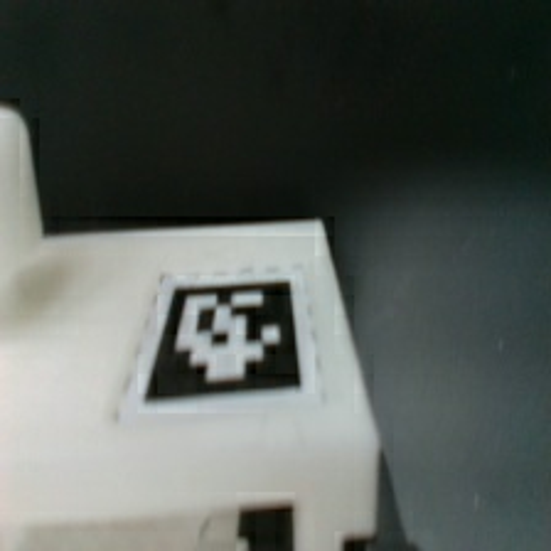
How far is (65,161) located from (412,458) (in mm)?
99

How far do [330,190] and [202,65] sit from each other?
1.32 inches

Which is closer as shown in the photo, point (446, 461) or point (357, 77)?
point (357, 77)

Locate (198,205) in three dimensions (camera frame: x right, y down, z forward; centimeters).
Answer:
(-2.0, -0.9, 9.4)

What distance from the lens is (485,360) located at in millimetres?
102

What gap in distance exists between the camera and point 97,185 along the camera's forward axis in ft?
0.306

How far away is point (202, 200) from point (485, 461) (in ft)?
0.285

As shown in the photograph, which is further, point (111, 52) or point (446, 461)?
point (446, 461)

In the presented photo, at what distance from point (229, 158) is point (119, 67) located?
0.027 metres

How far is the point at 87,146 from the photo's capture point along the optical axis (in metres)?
0.091

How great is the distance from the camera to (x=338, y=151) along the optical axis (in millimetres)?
90

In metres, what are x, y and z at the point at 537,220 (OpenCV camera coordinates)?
(0.062, -0.007, 0.093)

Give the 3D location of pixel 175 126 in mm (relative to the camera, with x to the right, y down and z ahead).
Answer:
(-24, -19, 90)

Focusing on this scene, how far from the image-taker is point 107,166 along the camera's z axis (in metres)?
0.092

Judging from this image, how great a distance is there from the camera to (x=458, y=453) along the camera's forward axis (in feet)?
0.355

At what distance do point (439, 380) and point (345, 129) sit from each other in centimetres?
4.6

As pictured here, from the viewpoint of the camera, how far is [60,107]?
0.089 metres

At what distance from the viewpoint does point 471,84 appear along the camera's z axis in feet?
0.285

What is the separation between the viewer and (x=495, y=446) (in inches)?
4.23

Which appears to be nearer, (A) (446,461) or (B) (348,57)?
(B) (348,57)
